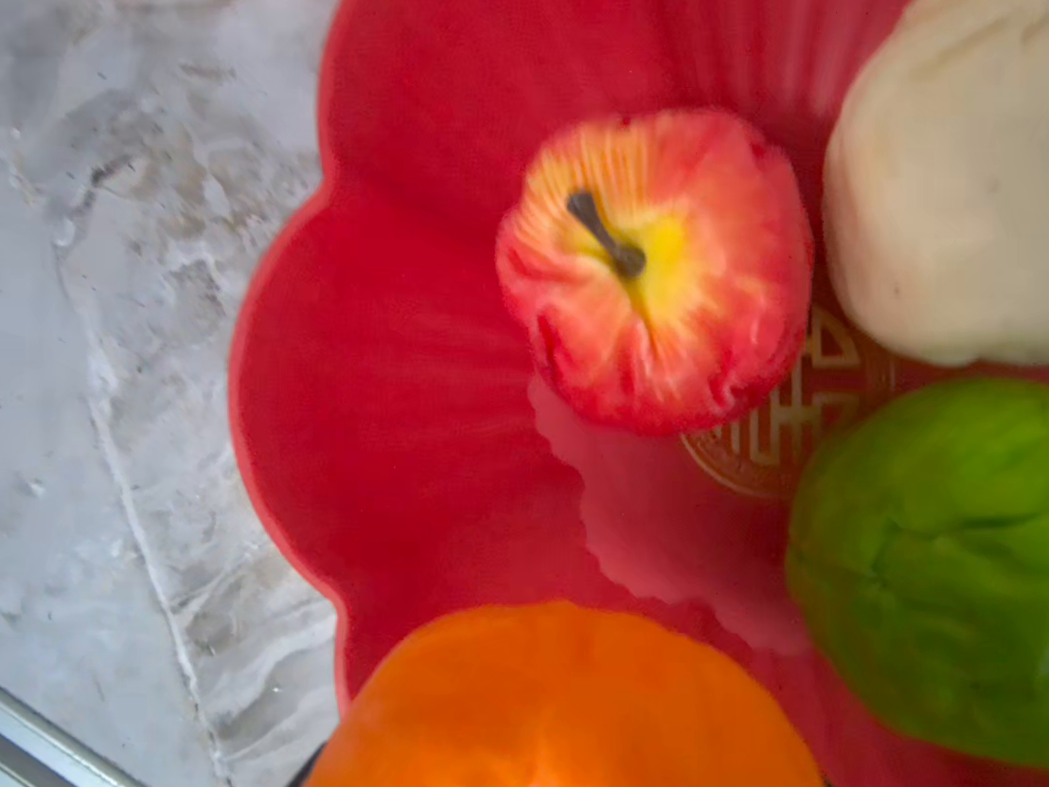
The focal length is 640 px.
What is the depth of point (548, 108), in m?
0.165
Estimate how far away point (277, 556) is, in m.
0.197
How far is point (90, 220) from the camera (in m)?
0.205
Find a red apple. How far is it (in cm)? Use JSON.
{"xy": [656, 229], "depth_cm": 11.5}
